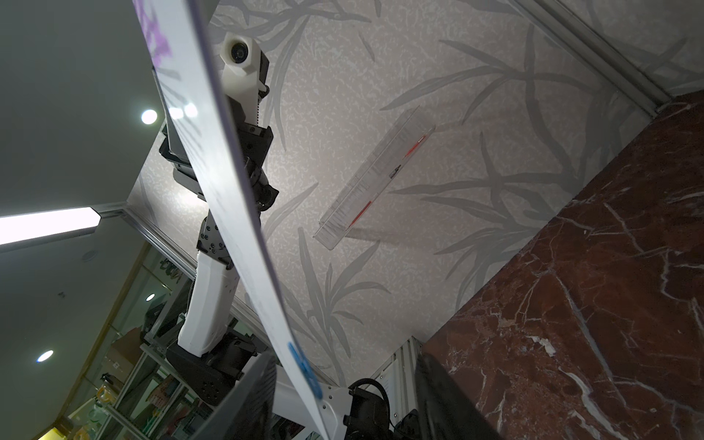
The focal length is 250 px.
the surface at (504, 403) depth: 0.373 m
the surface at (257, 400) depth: 0.076 m
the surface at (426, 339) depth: 0.716 m
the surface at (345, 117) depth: 0.644 m
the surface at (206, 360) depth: 0.404 m
